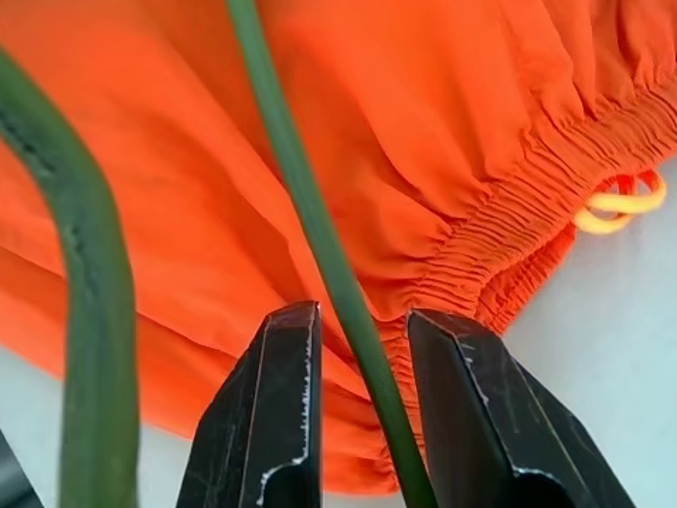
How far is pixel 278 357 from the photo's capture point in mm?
73

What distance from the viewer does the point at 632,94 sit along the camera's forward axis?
184 mm

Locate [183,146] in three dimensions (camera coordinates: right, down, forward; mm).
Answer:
(-50, -35, 184)

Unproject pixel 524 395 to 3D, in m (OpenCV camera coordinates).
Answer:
(0.023, 0.017, 0.068)

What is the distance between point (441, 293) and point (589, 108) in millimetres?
78

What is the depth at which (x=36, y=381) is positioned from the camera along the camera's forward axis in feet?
0.624

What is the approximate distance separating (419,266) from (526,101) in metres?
0.062

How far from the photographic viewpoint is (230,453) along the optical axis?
61 millimetres

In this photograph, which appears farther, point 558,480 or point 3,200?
point 3,200

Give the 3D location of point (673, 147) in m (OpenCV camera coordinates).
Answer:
(0.102, -0.032, 0.174)

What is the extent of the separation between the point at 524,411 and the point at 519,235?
110 millimetres

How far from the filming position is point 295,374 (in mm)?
70

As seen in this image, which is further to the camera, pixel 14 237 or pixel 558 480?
pixel 14 237

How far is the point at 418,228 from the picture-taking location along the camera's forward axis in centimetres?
17.3

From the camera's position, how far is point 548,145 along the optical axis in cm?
17.5

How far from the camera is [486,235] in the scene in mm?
170

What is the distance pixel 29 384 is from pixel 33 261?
44 millimetres

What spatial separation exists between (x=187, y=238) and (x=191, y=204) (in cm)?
1.1

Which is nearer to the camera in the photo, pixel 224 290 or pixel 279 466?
pixel 279 466

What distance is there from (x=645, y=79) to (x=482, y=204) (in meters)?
0.068

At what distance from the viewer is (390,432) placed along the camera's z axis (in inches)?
3.40
